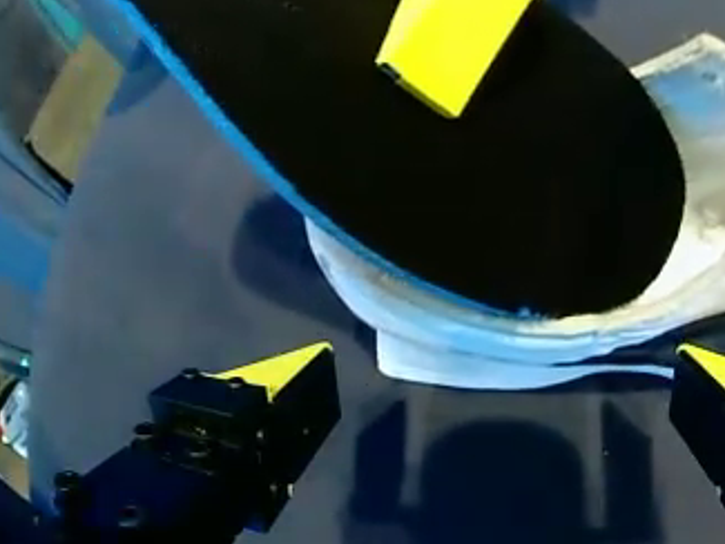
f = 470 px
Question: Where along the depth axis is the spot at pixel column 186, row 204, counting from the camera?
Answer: That's 10.9 in.

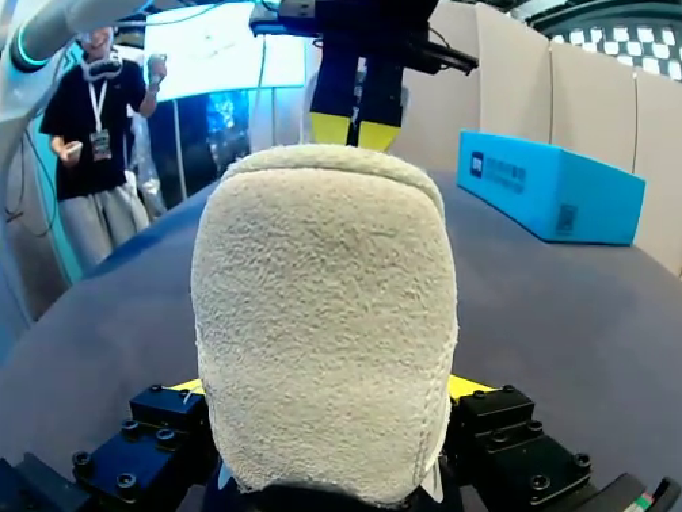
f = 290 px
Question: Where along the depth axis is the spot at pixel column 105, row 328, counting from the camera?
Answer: That's 7.1 in.

